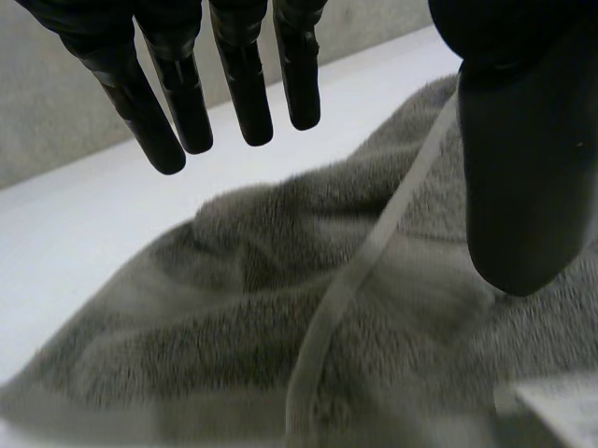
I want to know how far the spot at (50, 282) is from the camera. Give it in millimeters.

312

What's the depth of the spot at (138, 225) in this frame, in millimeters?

352

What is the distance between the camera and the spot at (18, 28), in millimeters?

524

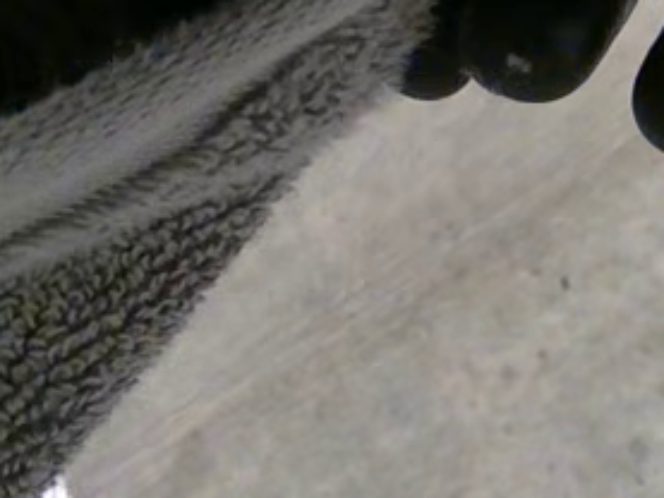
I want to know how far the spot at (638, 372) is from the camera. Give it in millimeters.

667

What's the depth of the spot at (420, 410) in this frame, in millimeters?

716

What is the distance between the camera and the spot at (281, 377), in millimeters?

759

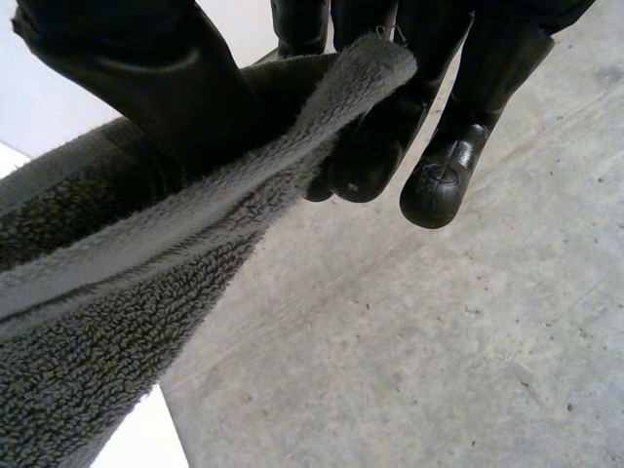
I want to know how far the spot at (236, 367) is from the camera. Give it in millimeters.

723

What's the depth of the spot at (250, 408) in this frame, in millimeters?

692

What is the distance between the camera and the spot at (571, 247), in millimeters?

639

